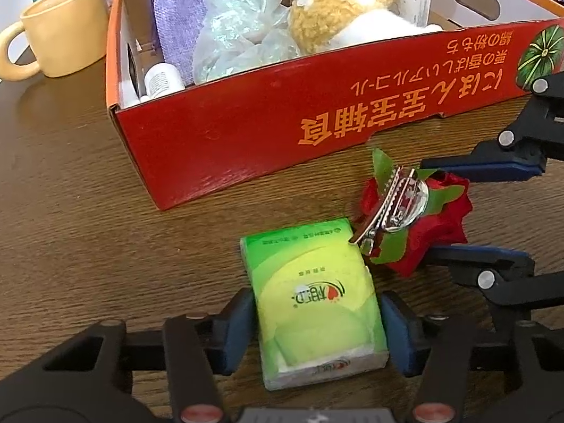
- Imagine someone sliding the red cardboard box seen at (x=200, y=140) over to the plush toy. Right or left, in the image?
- Right
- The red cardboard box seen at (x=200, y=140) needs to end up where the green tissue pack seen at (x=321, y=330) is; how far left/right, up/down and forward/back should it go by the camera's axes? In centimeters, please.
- Right by 5.9 centimetres, down by 7.6 centimetres, back by 4.9 centimetres
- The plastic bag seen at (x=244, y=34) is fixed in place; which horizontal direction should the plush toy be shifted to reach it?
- Left
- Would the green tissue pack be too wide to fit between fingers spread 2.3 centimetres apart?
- Yep
